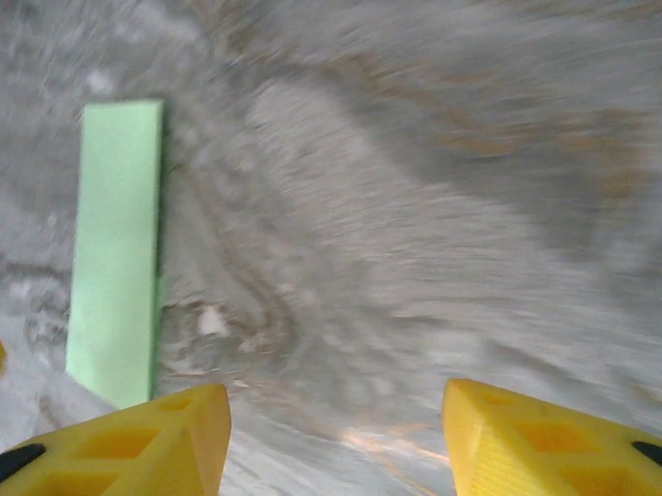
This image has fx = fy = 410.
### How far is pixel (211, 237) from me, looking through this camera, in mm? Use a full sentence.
The z-distance from the camera to pixel (211, 237) is 224 mm.

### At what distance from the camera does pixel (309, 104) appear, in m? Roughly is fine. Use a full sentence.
The distance between the lens and pixel (309, 104) is 0.19 m.

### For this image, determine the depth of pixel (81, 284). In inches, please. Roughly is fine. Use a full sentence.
From where the picture was taken, pixel (81, 284) is about 12 in away.

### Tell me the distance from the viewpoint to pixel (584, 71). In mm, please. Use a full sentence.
Along the camera's viewing axis, pixel (584, 71) is 133 mm out.

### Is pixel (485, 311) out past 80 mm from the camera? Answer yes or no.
yes

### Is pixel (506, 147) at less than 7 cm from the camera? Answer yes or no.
no

